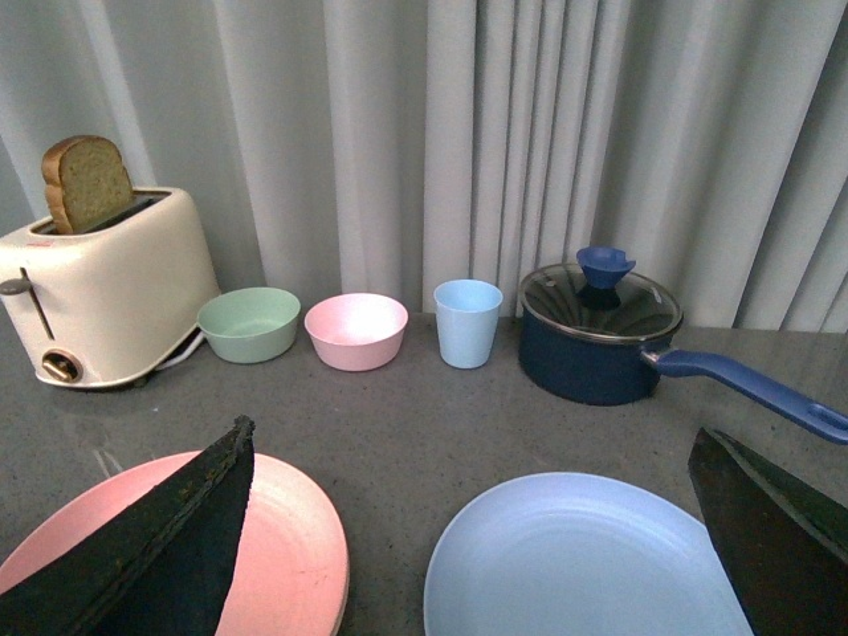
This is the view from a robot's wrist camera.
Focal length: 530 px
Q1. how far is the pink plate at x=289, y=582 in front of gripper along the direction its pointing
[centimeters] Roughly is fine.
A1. 15cm

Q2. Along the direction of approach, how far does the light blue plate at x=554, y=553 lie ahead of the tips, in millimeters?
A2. 176mm

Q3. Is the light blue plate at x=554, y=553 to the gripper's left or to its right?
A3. right

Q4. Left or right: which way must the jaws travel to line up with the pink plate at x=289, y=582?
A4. left

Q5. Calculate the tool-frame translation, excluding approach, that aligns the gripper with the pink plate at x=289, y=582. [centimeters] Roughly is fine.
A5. left 10cm / down 26cm

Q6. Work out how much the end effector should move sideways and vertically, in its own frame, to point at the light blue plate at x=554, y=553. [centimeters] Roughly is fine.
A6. right 9cm / down 27cm

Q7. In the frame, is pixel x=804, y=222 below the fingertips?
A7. no

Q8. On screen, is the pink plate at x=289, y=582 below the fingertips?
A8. yes

